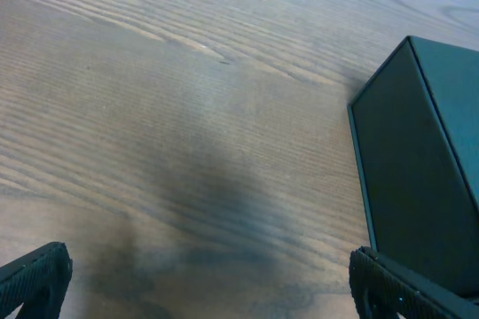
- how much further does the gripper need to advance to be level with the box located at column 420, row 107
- Approximately 11.2 centimeters.
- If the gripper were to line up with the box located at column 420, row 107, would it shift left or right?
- Right.
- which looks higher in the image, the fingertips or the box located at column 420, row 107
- The box located at column 420, row 107.
